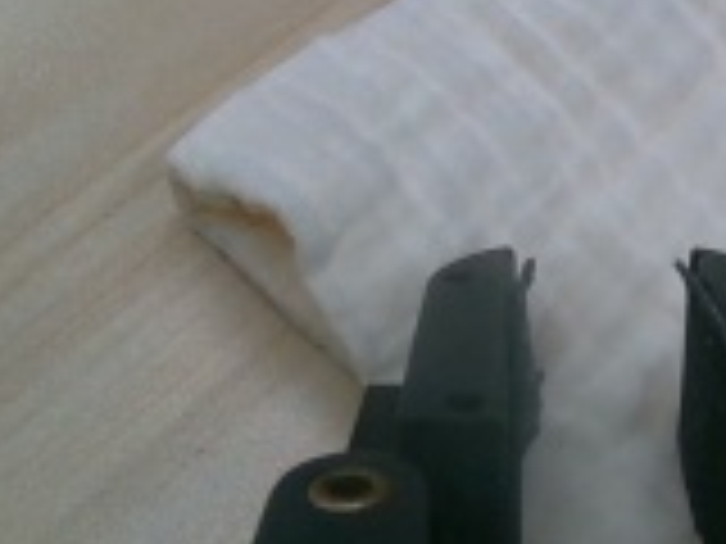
I wonder if point (614, 401) is further away from the camera than point (710, 88). Write 1 for yes and 0 for no. 0
I wonder if point (210, 410) is further away from the camera than point (43, 83). Write 1 for yes and 0 for no. 0
For this image, determine the depth of point (401, 228). Report lengths in inches. 3.9 inches
Measure the straight-line distance from point (210, 410) to point (43, 83). Report lengths in inches. 2.1 inches
From where this photo was taken, how far away is point (333, 337)? Report lengths in inches. 4.1 inches
